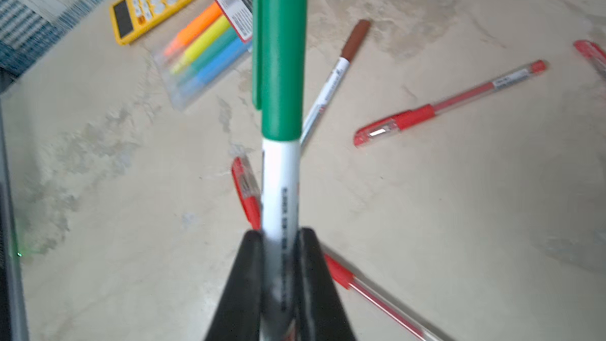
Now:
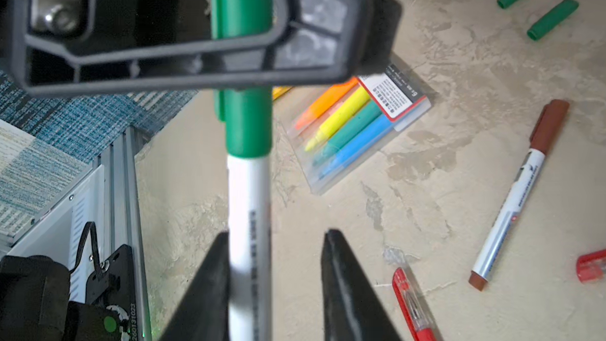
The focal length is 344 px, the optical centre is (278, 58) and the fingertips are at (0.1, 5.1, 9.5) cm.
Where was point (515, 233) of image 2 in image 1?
[322, 120]
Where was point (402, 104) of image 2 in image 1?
[253, 28]
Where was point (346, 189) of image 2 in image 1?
[204, 104]
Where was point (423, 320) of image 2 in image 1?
[250, 191]
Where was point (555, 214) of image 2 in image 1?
[349, 103]
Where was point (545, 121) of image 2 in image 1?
[353, 36]
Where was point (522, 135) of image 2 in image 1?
[337, 49]
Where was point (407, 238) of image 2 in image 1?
[247, 135]
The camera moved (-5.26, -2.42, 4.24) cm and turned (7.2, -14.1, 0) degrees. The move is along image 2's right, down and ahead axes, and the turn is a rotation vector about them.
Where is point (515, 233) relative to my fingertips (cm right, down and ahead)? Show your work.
Same point in image 1: (322, 120)
Lens distortion: small
With the camera's turn undone = (322, 120) rotated by (-7.2, 14.1, 0) degrees = (416, 172)
Disparity in x = 416 - 515 = -99 px
Pixels from centre = 416 - 278 = 138 px
Depth = (focal length × move right - pixels from centre × move ahead) / disparity = (344 × (-5.26) - 138 × 4.24) / (-99) = (-1809.44 - 585.12) / (-99) = -2394.56 / (-99) = 24.2 cm
Right of the camera ≈ 16.7 cm
Down from the camera ≈ 11.5 cm
From the fingertips = (right, down, depth) - fingertips = (16.7, 11.5, 24.2) - (0.1, 5.1, 9.5) = (16.6, 6.4, 14.7) cm
Is that point where the fingertips would close? no
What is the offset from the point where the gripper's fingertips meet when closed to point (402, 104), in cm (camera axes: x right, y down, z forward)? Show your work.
Same point in image 1: (253, 28)
Lens distortion: small
With the camera's turn undone = (253, 28) rotated by (-7.2, 14.1, 0) degrees = (338, 71)
Disparity in x = 338 - 402 = -64 px
Pixels from centre = 338 - 278 = 60 px
Depth = (focal length × move right - pixels from centre × move ahead) / disparity = (344 × (-5.26) - 60 × 4.24) / (-64) = (-1809.44 - 254.4) / (-64) = -2063.84 / (-64) = 32.2 cm
Right of the camera ≈ 11.6 cm
Down from the camera ≈ 4.0 cm
From the fingertips = (right, down, depth) - fingertips = (11.6, 4.0, 32.2) - (0.1, 5.1, 9.5) = (11.5, -1.1, 22.7) cm
Is that point where the fingertips would close? no
